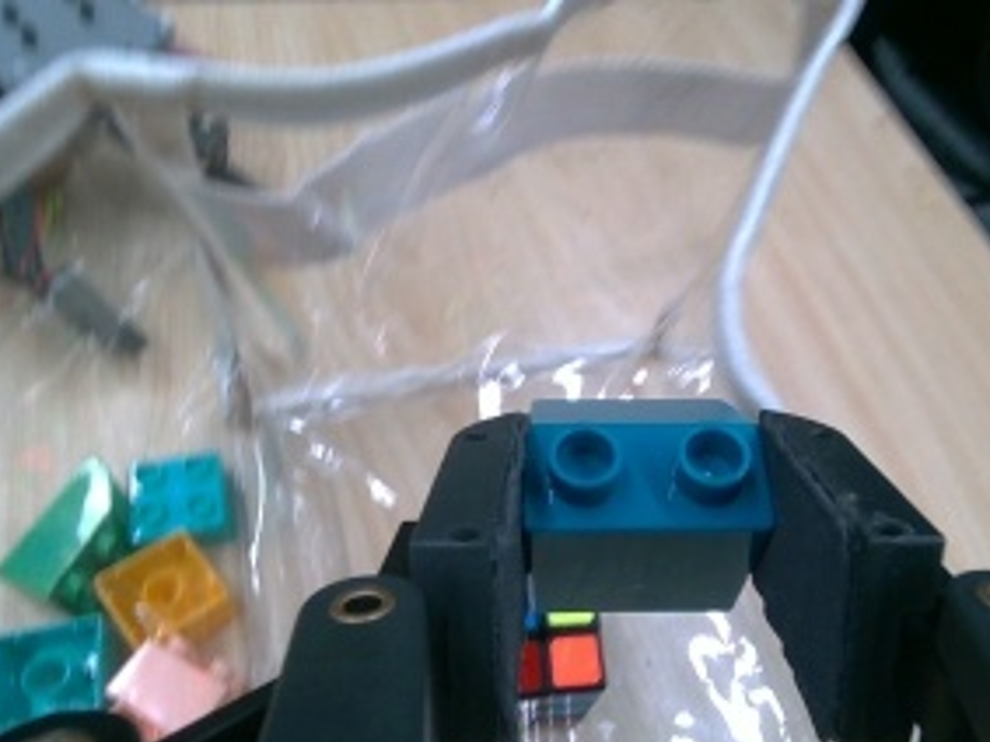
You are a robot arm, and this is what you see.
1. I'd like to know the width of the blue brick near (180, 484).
about 34 mm
